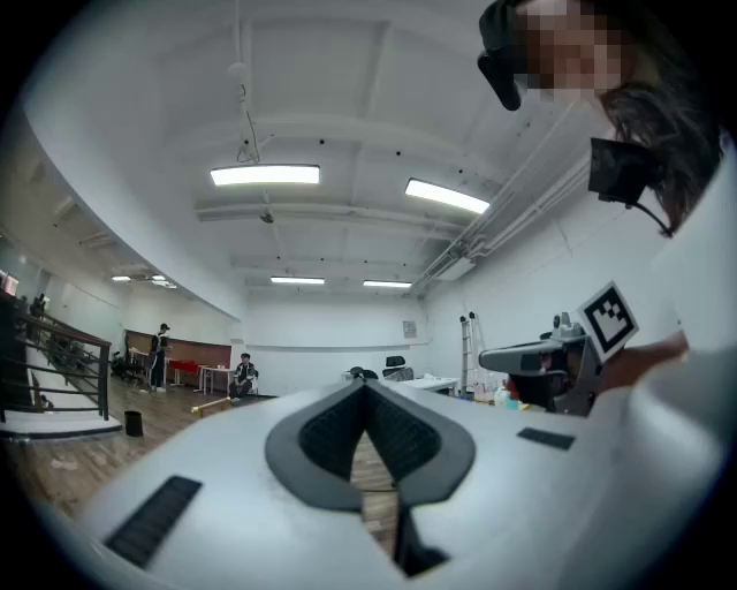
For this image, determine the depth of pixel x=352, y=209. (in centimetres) 274.2 cm
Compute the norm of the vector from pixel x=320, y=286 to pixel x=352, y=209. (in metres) 2.869 m
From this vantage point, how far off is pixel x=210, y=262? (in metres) 2.804 m
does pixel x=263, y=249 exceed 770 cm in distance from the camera no
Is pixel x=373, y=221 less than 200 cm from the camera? no
